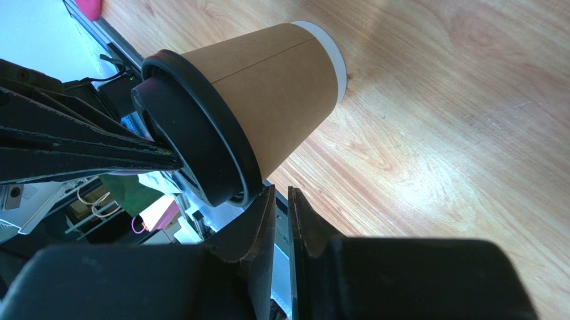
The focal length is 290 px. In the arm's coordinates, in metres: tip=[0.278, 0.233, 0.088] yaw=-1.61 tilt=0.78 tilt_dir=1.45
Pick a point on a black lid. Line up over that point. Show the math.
Black lid: at (185, 112)
Spot straight below the gripper: (363, 122)
Gap right in the image ≈ -0.034 m
Gap up in the image ≈ 0.047 m
Image right, in the arm's axes = (cos(yaw), sin(yaw)) = (cos(-1.61), sin(-1.61)) = (-0.039, -0.999)
Image up, in the arm's axes = (-sin(yaw), cos(yaw)) = (0.999, -0.039)
Move = gap right × image right + gap up × image up = -0.034 × (-0.039, -0.999) + 0.047 × (0.999, -0.039) = (0.048, 0.032) m
Target = tip + move = (0.278, 0.233) + (0.048, 0.032) = (0.326, 0.265) m
Length of the move = √(0.048² + 0.032²) = 0.058 m
Lined up before the move (within 0.02 m)? 0.058 ≥ 0.02, so no
